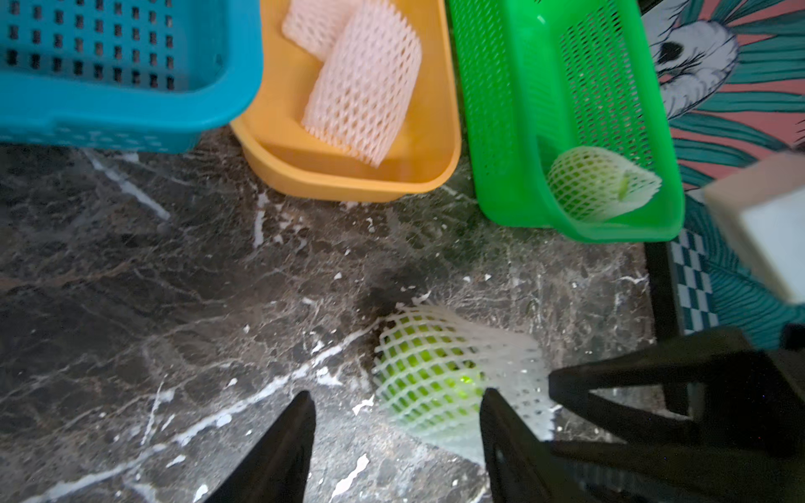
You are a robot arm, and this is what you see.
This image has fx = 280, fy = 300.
1. Give the lateral move that would center the gripper on the yellow tub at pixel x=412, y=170. Measure in cm. Number only. Count right as positive.
1.6
2. Sideways and up-down adjustment to point the claw at the blue basket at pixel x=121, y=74, in cm? Number only. Use signs: + is right and down.
-17.9, -9.8
3. Tell me how much farther the gripper must advance to line up with the yellow tub. Measure in cm. Number only.
19.7
